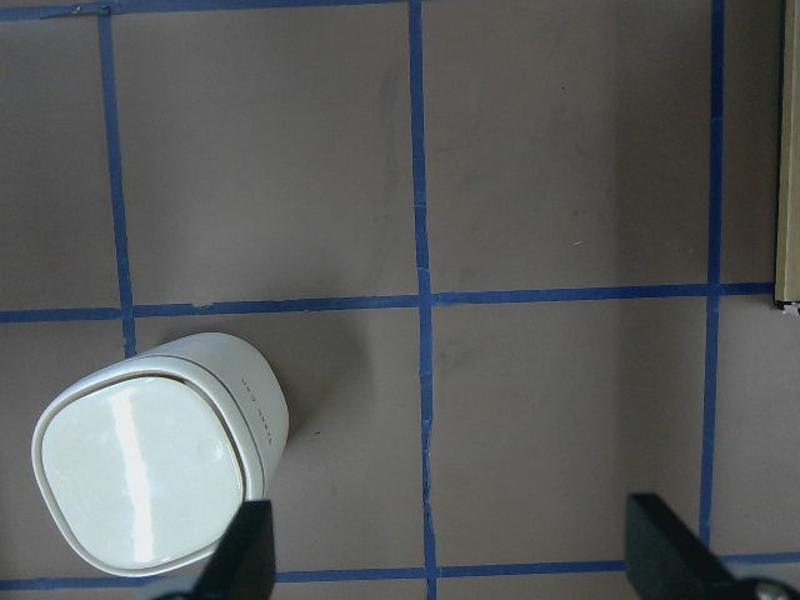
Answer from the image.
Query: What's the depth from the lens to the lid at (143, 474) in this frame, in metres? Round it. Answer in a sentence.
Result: From where the picture was taken, the lid at (143, 474) is about 0.35 m away.
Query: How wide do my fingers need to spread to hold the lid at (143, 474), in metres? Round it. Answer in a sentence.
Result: A grasp on the lid at (143, 474) requires a jaw opening of about 0.12 m.
